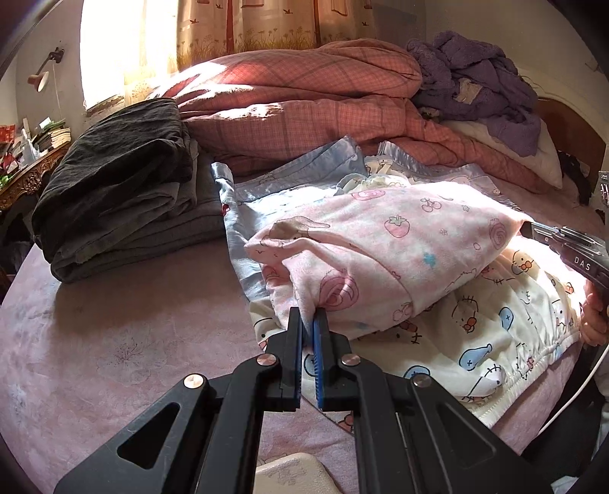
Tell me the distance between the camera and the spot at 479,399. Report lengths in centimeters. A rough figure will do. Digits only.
10
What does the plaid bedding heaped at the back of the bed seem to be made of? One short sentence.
It looks like soft woven fabric, probably with padding inside.
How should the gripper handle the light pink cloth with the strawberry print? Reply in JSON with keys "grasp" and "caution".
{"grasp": "pinch a loose edge or fold gently between the jaws", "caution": "lift slowly so the cloths underneath aren't dragged along"}
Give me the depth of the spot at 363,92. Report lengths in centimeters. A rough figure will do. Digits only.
43
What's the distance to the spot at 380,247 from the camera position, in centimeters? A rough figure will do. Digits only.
14
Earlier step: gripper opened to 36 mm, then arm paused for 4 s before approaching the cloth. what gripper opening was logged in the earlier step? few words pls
36 mm
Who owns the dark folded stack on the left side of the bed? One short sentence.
I can't tell who owns it from a photo.
